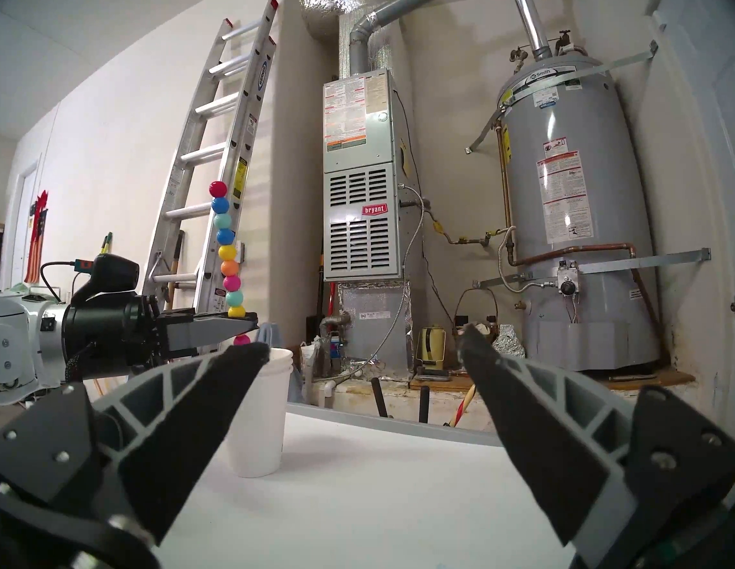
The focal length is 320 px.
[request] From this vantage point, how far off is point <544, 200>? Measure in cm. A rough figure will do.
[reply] 131 centimeters
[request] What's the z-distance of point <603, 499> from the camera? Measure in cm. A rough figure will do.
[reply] 6 centimeters
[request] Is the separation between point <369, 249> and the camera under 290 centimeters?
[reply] yes
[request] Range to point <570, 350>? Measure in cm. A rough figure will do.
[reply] 115 centimeters
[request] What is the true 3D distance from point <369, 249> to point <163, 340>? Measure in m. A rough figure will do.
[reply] 1.13 meters
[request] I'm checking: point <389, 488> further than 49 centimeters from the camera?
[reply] no
